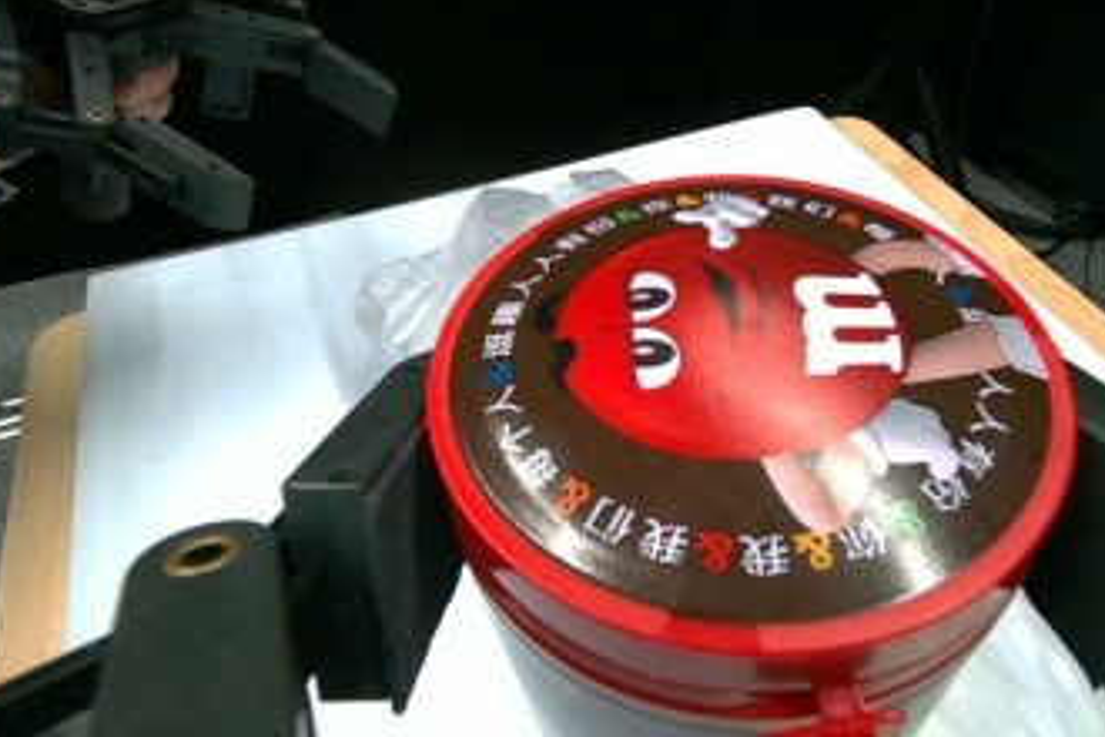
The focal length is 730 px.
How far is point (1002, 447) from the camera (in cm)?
6.8
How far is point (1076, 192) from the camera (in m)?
1.520
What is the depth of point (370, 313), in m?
0.339
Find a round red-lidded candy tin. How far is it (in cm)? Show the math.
Pixel: (741, 437)
Opposite edges: (440, 455), (1073, 455)
Span in pixels = 1073 - 440 = 633 px
True span ≈ 6.0 cm
Distance = focal length · true span / span in pixels = 730 · 6.0 / 633 = 6.9 cm
